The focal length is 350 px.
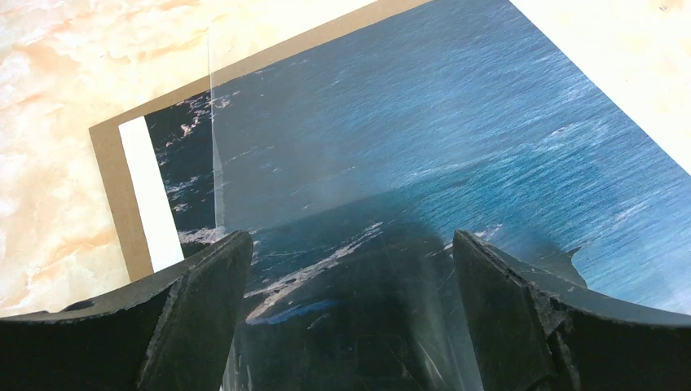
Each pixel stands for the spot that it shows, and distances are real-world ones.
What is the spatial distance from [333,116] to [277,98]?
0.041 meters

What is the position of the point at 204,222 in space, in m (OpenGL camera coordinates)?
(-0.082, -0.015, -0.196)

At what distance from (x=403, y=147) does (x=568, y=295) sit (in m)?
0.139

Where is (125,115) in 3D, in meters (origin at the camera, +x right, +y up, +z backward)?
(-0.151, 0.054, -0.233)

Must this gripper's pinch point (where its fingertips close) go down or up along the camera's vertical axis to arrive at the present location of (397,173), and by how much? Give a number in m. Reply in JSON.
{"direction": "up", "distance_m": 0.032}

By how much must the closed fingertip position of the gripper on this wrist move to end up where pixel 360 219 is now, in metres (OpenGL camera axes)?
(0.005, 0.006, -0.042)

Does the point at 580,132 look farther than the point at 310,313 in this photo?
Yes

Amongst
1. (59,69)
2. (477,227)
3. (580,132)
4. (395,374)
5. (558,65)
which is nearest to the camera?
(395,374)

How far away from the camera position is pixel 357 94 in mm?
228

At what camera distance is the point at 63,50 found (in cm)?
26.7

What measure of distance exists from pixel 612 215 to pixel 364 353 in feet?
0.485

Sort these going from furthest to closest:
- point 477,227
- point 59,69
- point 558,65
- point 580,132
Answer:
point 59,69, point 558,65, point 580,132, point 477,227

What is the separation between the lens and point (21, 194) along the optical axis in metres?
0.214

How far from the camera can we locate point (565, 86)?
0.222m

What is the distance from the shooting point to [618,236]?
18.0 cm

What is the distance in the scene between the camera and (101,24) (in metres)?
0.278

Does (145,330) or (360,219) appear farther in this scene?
(360,219)

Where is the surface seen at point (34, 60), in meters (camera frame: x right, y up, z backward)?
(-0.240, 0.102, -0.264)

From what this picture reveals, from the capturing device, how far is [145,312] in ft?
0.249

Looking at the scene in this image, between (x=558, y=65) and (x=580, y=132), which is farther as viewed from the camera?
(x=558, y=65)

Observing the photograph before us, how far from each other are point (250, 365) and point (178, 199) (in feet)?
0.335

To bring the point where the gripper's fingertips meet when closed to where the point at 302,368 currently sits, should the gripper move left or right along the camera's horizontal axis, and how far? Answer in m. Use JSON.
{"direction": "left", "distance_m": 0.022}

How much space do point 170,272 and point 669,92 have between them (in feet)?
0.957

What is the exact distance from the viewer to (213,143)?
0.716ft

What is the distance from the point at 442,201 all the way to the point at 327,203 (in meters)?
0.063

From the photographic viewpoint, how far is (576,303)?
0.247 feet

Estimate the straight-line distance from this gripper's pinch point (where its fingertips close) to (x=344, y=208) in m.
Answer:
0.047
